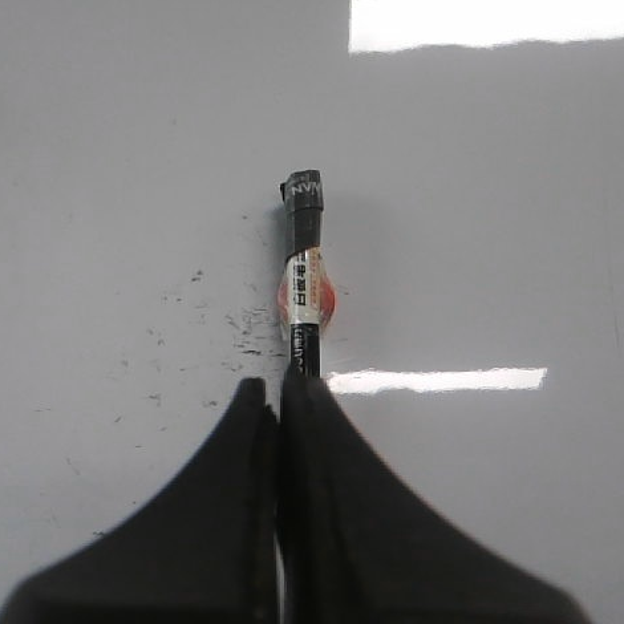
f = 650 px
quick check: the whiteboard at (19,186) left or right of the tool tip left
left/right distance from the fingertips to the black marker at (307,272)
Report lengths in centimeters. 1.4 centimeters right
Ignoring left-right and up-down, how far ahead of the fingers along the approach axis is the black marker at (307,272)? Report lengths in centimeters. approximately 20.9 centimeters
